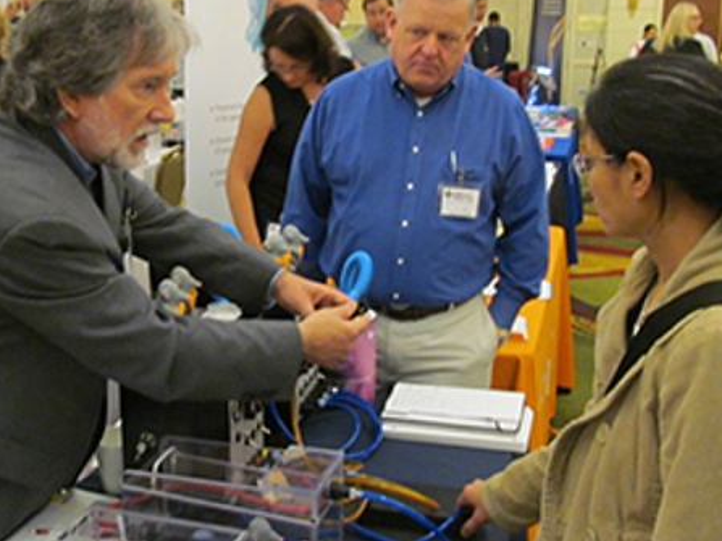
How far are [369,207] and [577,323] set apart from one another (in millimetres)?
3107

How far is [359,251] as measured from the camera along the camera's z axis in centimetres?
223

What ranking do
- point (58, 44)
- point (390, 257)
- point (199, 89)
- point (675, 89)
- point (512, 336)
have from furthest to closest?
point (199, 89) → point (512, 336) → point (390, 257) → point (58, 44) → point (675, 89)

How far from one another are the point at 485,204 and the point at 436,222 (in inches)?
5.0

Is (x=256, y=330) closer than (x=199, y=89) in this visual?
Yes

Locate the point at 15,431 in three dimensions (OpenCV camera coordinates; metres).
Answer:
(-0.47, 0.22, 1.29)

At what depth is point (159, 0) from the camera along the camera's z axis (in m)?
1.33

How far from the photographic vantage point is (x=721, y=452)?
94 cm

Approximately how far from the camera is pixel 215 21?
3.57 m

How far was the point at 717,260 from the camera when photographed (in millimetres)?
1025

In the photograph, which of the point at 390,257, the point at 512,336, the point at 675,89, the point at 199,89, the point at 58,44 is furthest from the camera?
the point at 199,89

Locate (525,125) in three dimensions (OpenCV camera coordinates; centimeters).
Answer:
(39, -34, 227)

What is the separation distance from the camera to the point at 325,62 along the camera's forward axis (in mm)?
3087

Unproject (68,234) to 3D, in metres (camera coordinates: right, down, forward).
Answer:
(-0.37, -0.04, 1.21)

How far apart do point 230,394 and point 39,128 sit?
1.47 feet

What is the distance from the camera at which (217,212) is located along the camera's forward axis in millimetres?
3673

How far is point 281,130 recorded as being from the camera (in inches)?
120

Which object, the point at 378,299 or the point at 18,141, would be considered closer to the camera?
the point at 18,141

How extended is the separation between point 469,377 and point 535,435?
1.61ft

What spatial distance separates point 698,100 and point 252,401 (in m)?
0.78

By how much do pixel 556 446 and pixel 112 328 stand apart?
1.93 ft

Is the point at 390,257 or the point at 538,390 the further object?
the point at 538,390

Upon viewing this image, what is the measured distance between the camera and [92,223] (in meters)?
1.26
